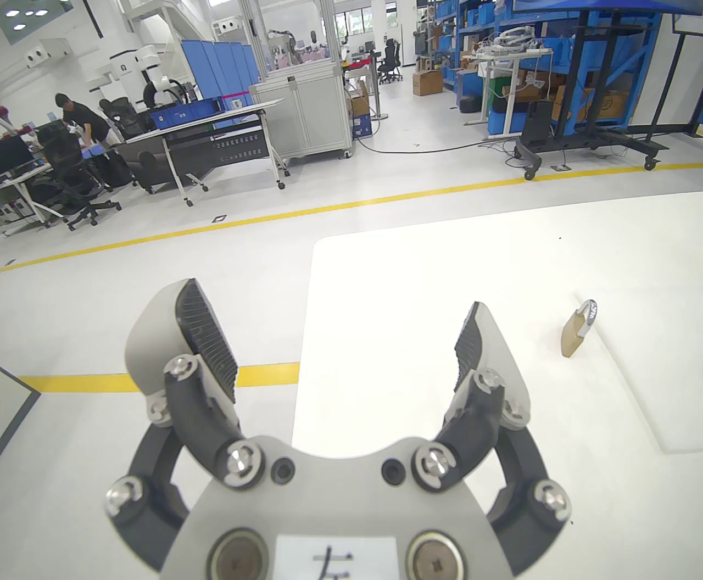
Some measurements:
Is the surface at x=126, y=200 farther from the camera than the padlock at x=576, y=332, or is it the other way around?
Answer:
The surface at x=126, y=200.
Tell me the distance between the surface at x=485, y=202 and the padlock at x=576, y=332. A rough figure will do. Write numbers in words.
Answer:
One hundred eighty-three centimetres.
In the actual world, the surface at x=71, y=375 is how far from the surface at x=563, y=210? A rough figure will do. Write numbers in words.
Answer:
Two hundred twelve centimetres.
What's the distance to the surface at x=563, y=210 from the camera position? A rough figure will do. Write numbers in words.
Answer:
Forty-six centimetres.
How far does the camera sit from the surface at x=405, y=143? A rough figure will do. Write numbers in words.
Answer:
Two hundred ninety-three centimetres.
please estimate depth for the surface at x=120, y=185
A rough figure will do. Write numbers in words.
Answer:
Three hundred ninety-five centimetres.
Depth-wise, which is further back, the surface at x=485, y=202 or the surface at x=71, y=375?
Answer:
The surface at x=485, y=202.
